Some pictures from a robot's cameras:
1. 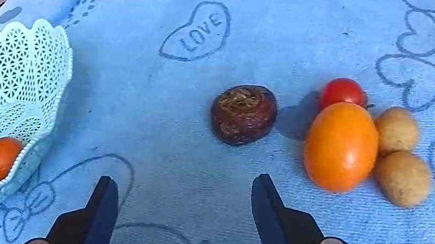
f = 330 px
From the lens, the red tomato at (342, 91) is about 16.8 centimetres away.
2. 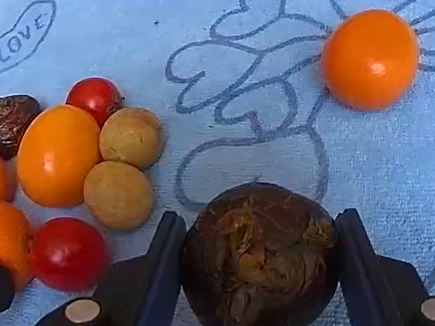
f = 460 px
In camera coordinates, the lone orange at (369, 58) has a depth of 16.5 centimetres.
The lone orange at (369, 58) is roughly 3.9 centimetres across.
